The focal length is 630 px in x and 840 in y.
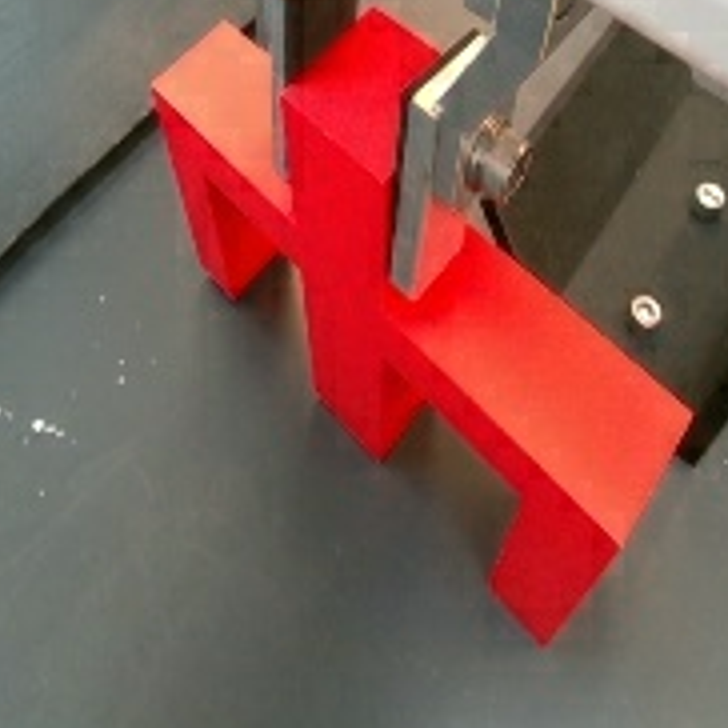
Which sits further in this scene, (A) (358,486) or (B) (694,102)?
(B) (694,102)

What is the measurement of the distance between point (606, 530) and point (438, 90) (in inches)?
2.88

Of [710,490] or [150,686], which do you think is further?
[710,490]

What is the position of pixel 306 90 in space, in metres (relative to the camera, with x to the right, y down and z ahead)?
(-0.013, -0.046, 0.139)

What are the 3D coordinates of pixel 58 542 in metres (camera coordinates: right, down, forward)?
(-0.100, 0.044, 0.199)

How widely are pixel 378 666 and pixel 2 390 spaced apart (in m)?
0.154

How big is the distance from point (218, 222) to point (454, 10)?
0.159 m

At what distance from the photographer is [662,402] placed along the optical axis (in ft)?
0.460

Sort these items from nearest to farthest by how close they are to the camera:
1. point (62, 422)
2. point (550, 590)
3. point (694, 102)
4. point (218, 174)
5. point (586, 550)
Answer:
point (586, 550), point (550, 590), point (218, 174), point (62, 422), point (694, 102)

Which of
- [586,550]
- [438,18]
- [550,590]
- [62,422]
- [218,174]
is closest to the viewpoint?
[586,550]

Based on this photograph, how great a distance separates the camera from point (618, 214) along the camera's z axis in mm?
240

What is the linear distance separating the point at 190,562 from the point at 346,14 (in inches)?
5.15

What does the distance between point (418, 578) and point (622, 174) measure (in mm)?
140

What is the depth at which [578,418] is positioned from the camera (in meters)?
0.139

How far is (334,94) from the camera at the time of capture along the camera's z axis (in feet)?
0.453

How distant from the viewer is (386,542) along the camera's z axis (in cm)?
19.8

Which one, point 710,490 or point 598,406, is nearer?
point 598,406

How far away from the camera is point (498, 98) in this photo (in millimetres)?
112

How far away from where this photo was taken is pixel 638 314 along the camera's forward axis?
21.4 centimetres

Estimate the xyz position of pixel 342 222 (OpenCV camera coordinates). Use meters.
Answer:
(-0.005, -0.025, 0.148)

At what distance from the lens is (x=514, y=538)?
0.166 m

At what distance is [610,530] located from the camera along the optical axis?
0.425 feet

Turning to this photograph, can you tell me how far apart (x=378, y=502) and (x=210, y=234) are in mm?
92
